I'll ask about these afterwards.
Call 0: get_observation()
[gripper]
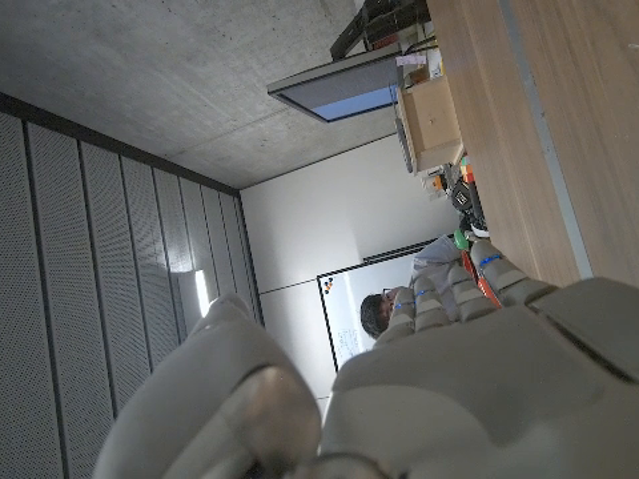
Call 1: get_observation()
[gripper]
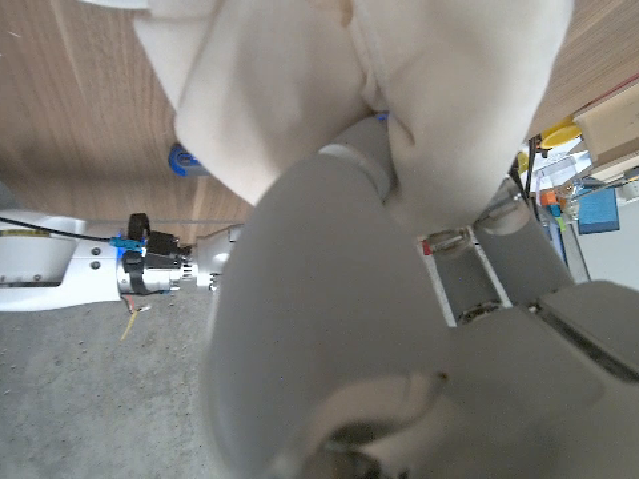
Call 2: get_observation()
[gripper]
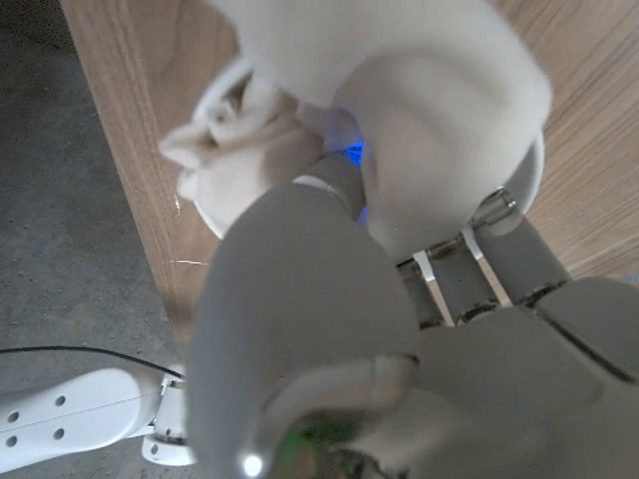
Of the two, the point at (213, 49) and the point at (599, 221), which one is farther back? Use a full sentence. Comparing the point at (213, 49) with the point at (599, 221), the object at greater depth is the point at (599, 221).
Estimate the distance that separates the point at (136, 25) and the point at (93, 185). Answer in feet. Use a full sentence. Taking depth into account, the point at (136, 25) and the point at (93, 185) are 2.7 ft apart.
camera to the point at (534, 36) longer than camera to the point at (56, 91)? no
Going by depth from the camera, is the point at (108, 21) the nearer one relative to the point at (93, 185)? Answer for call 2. yes
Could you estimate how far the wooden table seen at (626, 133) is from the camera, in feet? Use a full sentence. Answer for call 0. Looking through the camera, the wooden table seen at (626, 133) is about 0.5 ft away.
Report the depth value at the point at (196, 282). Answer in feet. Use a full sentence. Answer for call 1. The point at (196, 282) sits 1.2 ft from the camera.
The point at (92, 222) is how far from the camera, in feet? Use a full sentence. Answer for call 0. The distance from the camera to the point at (92, 222) is 4.9 ft.
